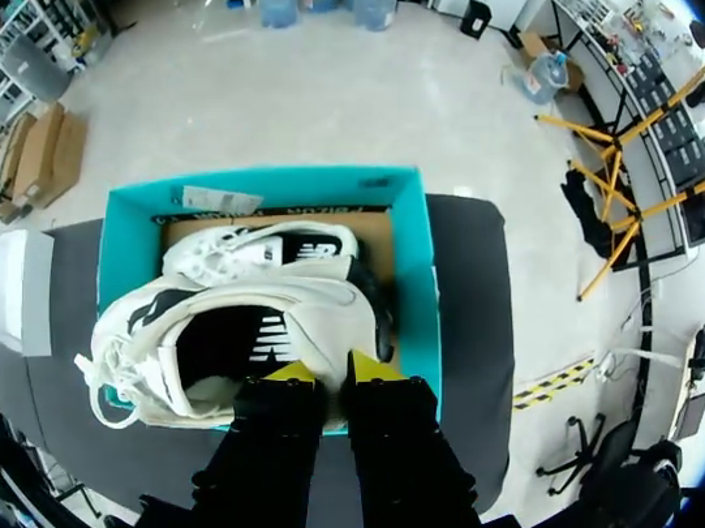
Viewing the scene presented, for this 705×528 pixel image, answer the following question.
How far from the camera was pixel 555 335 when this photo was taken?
1.287m

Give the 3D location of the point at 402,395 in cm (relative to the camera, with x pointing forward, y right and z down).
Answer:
(8.7, 1.8, 4.6)

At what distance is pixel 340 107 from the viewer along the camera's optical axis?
133.0cm

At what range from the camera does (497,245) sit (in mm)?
460

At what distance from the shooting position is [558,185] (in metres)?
1.432

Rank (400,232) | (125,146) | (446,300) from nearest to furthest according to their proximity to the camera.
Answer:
1. (400,232)
2. (446,300)
3. (125,146)

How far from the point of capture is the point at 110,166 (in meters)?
1.152

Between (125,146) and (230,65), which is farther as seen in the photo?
(230,65)

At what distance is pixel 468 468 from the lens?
0.390m

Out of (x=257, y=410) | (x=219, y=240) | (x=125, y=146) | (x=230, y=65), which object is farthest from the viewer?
(x=230, y=65)

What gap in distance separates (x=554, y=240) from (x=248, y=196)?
5.657 ft

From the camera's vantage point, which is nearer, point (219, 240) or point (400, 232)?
point (219, 240)

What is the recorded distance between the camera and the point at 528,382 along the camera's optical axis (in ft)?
4.037

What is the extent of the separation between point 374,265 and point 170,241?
34.6 centimetres

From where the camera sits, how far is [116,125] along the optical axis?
1.200 m

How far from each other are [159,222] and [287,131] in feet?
3.567

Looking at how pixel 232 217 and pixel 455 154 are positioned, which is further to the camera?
pixel 455 154

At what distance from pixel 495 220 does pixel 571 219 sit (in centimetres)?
154.8

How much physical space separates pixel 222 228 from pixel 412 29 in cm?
224.7

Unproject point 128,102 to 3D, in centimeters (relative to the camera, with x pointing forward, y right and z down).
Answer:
(124.0, -161.7, -116.9)

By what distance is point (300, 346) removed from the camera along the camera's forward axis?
0.368 feet

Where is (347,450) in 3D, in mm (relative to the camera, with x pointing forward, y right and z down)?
(379, -4, 307)

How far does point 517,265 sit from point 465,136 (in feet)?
2.575
